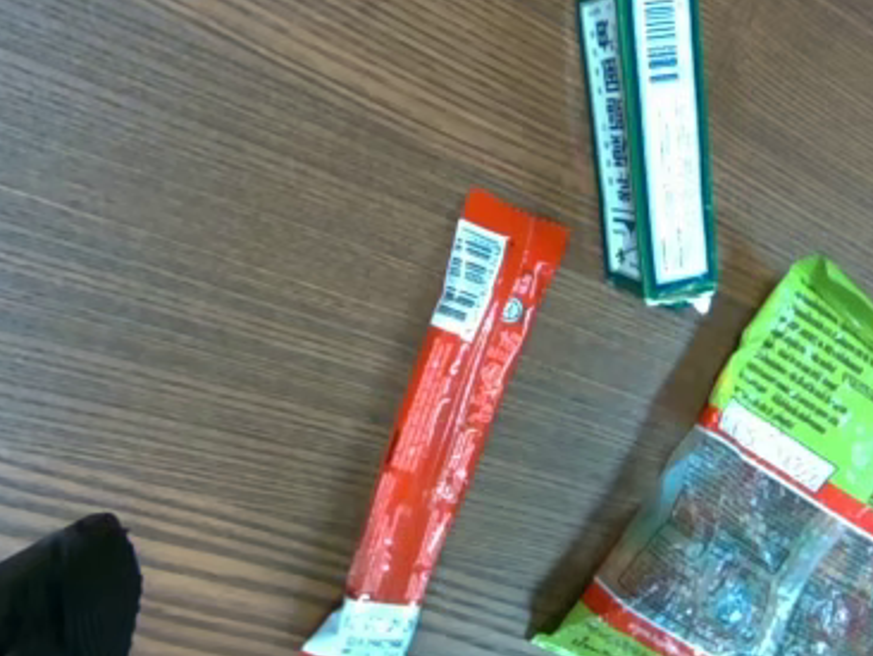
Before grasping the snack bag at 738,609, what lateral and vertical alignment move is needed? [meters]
Right: 0.075 meters; down: 0.151 meters.

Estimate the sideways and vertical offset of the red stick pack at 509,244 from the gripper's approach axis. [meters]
Left: 0.005 meters; down: 0.022 meters.

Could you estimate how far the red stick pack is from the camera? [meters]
0.238 meters.

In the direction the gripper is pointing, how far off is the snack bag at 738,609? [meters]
0.122 meters.

